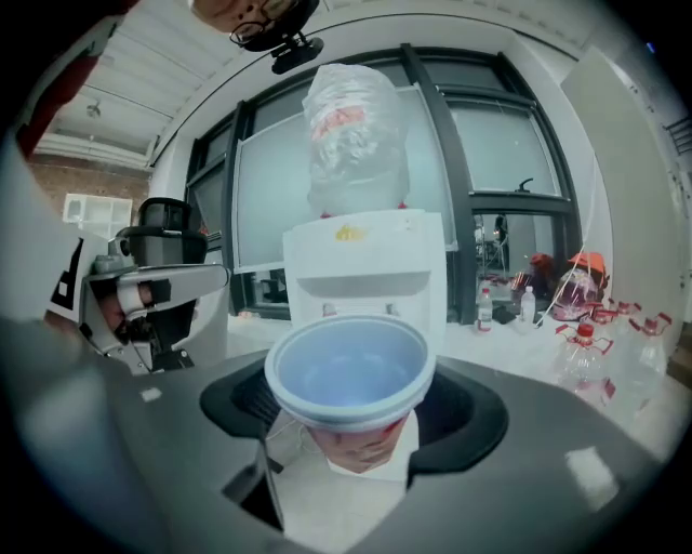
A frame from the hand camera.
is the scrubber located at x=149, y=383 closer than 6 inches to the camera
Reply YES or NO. There isn't a scrubber in this view.
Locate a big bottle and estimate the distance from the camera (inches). x=354, y=134, 11.6 inches
